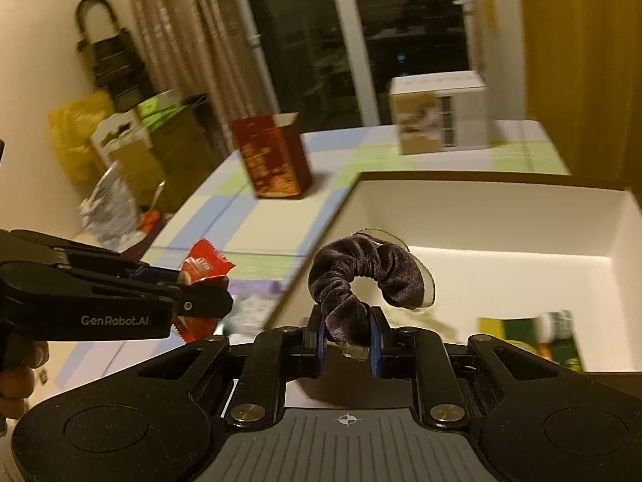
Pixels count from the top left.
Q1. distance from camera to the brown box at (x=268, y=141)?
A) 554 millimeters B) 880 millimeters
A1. A

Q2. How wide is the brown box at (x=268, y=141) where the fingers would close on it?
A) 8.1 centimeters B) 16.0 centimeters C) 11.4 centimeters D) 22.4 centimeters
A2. C

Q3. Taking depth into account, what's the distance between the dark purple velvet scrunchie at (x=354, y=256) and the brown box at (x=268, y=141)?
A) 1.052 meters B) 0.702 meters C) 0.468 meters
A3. C

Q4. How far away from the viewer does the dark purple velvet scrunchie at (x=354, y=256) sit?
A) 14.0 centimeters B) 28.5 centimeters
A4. A

